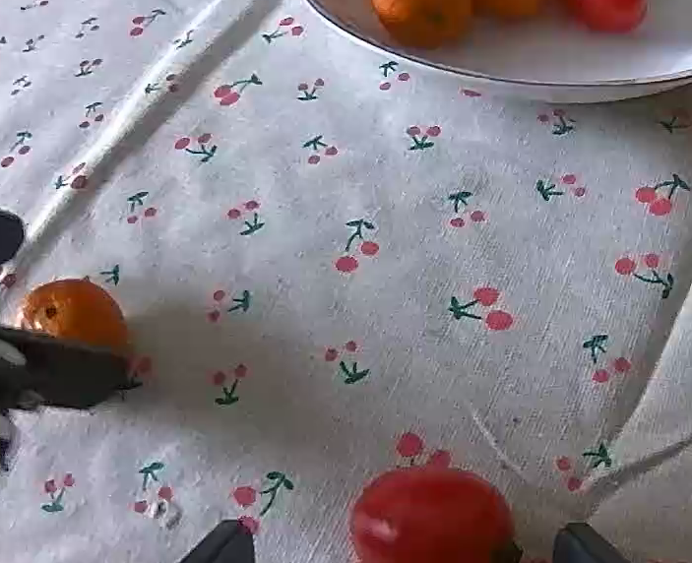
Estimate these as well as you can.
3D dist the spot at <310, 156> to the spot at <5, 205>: 115 millimeters
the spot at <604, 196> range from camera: 207 millimeters
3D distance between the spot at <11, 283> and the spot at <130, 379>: 64 millimeters
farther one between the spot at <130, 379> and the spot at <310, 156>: the spot at <310, 156>
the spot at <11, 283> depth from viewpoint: 228 millimeters
